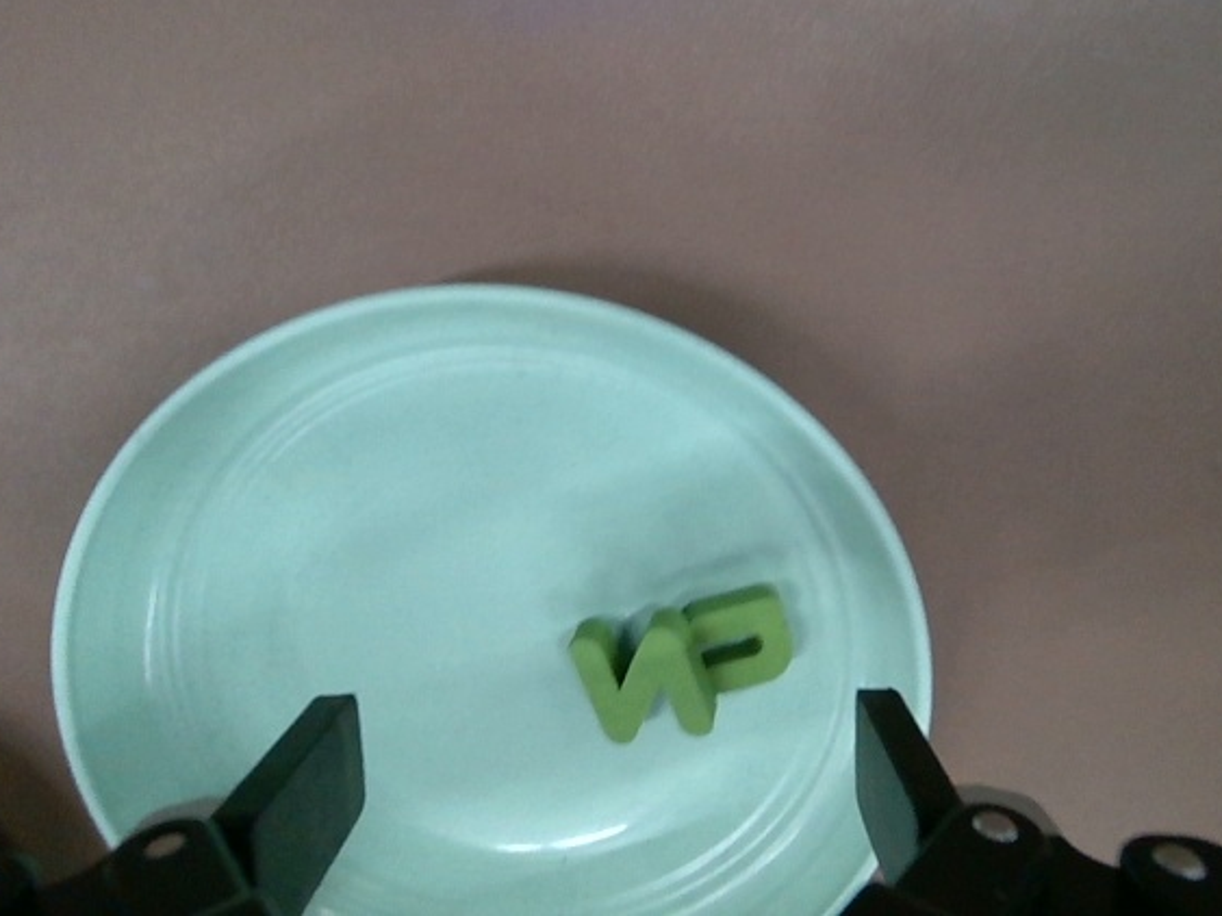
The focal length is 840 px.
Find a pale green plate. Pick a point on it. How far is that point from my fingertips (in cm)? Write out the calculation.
Where the fingertips would meet: pixel (610, 704), depth ~ 16.4 cm
Pale green plate: pixel (294, 504), depth ~ 19.9 cm
Ahead = object depth - fingertip depth = 19.9 - 16.4 = 3.5 cm
Right of the fingertips ~ -7.8 cm
Down from the fingertips ~ -3.4 cm
Distance = sqrt(ahead**2 + right**2 + down**2) = sqrt(3.5**2 + (-7.8)**2 + (-3.4)**2) = 9.2 cm
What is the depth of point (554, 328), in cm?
18.5
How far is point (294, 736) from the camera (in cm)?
13.0
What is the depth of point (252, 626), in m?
0.206
